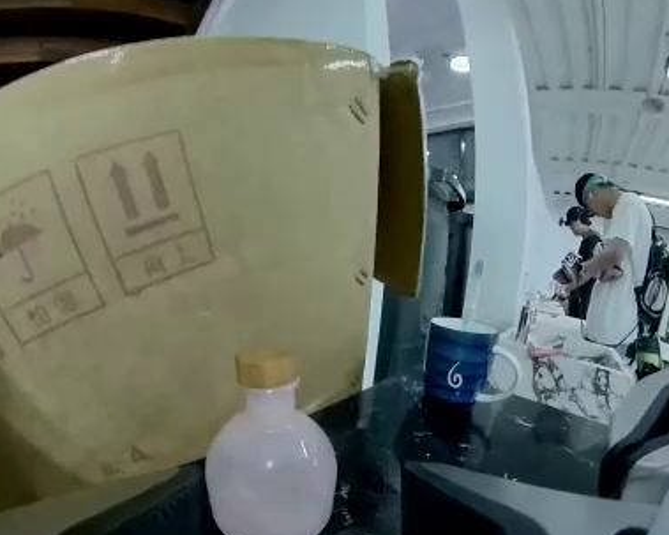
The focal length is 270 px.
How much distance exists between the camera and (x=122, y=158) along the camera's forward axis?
0.327ft

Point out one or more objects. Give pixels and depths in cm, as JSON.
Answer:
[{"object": "pink bottle", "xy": [269, 481], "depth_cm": 9.4}]

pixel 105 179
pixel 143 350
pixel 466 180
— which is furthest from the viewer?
pixel 466 180

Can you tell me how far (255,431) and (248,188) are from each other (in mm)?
128

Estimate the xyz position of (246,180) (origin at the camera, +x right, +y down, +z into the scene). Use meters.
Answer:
(-0.046, -0.048, 0.141)

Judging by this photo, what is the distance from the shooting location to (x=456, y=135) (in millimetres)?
4493

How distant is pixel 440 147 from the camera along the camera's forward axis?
4.702 m

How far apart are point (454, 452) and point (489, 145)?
140.7cm

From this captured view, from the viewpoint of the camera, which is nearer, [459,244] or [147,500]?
[147,500]

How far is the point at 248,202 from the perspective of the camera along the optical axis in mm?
145

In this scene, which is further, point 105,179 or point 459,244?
point 459,244

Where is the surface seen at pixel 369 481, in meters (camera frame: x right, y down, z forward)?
(0.030, 0.150, 0.151)

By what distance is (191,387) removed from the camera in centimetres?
14.1

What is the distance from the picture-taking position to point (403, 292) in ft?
1.182

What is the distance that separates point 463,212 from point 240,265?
144.3 cm

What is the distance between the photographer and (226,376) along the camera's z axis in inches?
6.19

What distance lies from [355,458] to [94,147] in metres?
0.255

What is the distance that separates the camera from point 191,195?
0.406 feet
